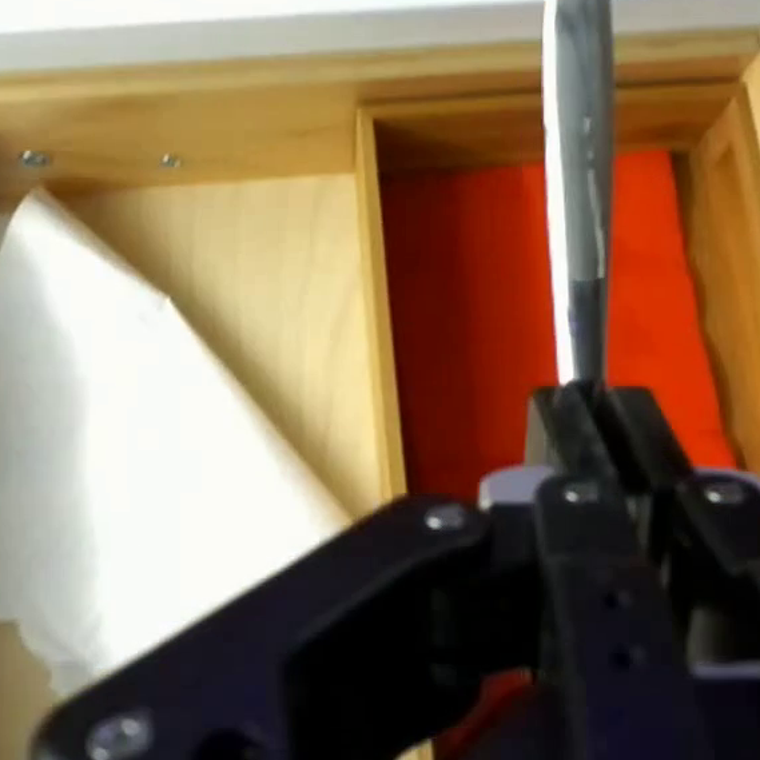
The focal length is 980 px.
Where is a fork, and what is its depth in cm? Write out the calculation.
Location: (581, 142)
Edge pixels: (546, 150), (614, 149)
Size in the image = √((614 − 546)² + (150 − 149)²) = 68 px
True size ≈ 1.1 cm
Depth = focal length × true size / size in the image = 980 × 1.1 / 68 = 15.9 cm
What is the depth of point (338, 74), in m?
0.357
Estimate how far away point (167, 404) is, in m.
0.390
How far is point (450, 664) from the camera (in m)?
0.123
